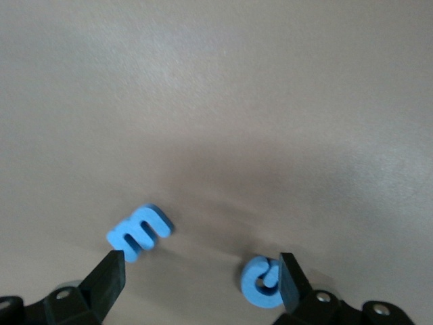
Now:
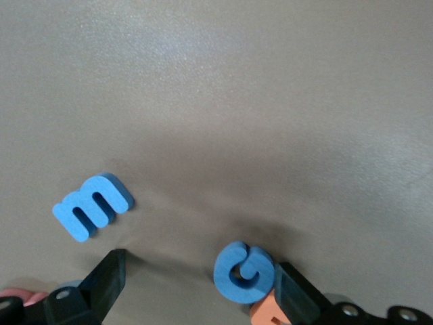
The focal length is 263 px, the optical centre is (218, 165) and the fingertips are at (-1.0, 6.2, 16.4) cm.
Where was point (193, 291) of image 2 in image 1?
[224, 300]
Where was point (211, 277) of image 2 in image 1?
[239, 288]
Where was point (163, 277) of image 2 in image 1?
[199, 290]
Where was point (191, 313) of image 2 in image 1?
[222, 319]
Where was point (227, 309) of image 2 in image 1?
[254, 313]
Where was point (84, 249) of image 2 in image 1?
[134, 268]
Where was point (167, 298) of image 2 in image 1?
[202, 307]
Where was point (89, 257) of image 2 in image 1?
[138, 275]
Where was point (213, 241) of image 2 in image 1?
[239, 256]
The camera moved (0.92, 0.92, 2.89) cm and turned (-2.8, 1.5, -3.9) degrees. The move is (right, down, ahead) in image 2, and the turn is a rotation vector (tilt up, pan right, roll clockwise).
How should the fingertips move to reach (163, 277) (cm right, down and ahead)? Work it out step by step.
Match in image 1: (199, 290)
Lens distortion: small
Corrected for the turn = (199, 290) rotated by (2.8, -1.5, 3.9) degrees = (185, 273)
Shift in x = 185 − 163 = 22 px
Pixels from centre = 185 − 218 = -33 px
Depth = (focal length × move right − pixels from centre × move ahead) / shift = (263 × 0.92 − (-33) × 2.89) / 22 = (241.96 − (-95.37)) / 22 = 337.33 / 22 = 15.3 cm
Right of the camera = (x − centre x) × depth / focal length = (163 − 218) × 15.3 / 263 = -3.2 cm
Down from the camera = (y − centre y) × depth / focal length = (277 − 165) × 15.3 / 263 = 6.5 cm
Offset = (right, down, depth) − fingertips = (-3.2, 6.5, 15.3) − (-1.0, 6.2, 16.4) = (-2.2, 0.3, -1.1) cm
Is that point where the fingertips would close? maybe
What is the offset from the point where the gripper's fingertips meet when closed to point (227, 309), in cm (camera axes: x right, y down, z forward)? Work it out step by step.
Match in image 1: (254, 313)
Lens distortion: small, but there's too little parallax to triangulate reliably
Depth by eye ≈ 14.9 cm
Right of the camera = (x − centre x) × depth / focal length = (227 − 218) × 14.9 / 263 = 0.5 cm
Down from the camera = (y − centre y) × depth / focal length = (309 − 165) × 14.9 / 263 = 8.2 cm
Offset = (right, down, depth) − fingertips = (0.5, 8.2, 14.9) − (-1.0, 6.2, 16.4) = (1.5, 2.0, -1.5) cm
Is that point where the fingertips would close? no
